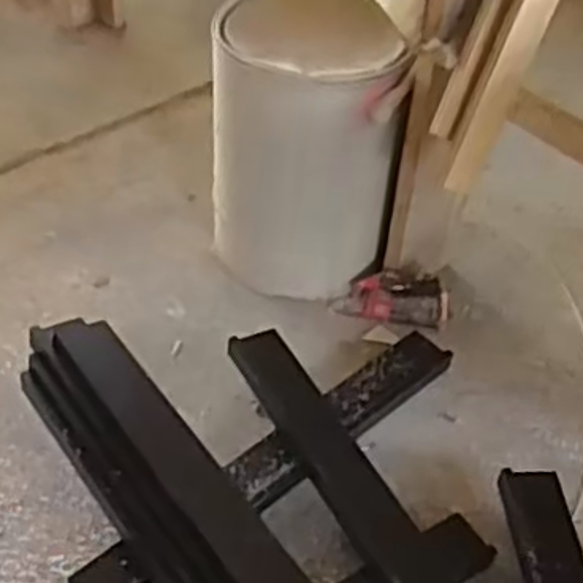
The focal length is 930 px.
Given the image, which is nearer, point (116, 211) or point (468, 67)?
point (468, 67)

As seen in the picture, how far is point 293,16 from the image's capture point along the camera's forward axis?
0.824 metres

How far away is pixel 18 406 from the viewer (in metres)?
0.770

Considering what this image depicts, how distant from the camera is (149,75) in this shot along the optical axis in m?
1.140

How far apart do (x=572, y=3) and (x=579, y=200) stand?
1.350 ft

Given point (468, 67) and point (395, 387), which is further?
point (395, 387)

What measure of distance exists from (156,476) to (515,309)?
1.354 ft

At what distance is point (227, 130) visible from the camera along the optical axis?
808mm

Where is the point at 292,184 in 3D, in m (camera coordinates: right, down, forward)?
(0.001, -0.089, 0.784)

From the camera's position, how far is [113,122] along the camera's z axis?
1067mm

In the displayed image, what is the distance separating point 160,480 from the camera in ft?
2.044

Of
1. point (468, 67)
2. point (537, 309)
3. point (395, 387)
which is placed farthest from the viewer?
point (537, 309)

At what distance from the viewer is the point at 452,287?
2.937 ft

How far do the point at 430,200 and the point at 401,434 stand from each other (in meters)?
0.224

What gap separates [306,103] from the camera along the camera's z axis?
0.733 m

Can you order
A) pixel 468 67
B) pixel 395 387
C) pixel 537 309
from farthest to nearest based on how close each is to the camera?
1. pixel 537 309
2. pixel 395 387
3. pixel 468 67

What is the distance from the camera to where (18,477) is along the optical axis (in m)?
0.724

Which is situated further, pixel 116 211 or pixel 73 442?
pixel 116 211

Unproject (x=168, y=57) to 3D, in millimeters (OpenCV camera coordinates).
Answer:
(-152, -289, 1167)

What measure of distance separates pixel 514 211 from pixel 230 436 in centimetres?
42.1

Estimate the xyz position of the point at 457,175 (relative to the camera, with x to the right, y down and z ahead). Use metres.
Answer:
(0.124, -0.087, 0.702)

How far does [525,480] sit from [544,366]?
0.510ft

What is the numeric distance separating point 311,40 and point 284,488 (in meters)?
0.377
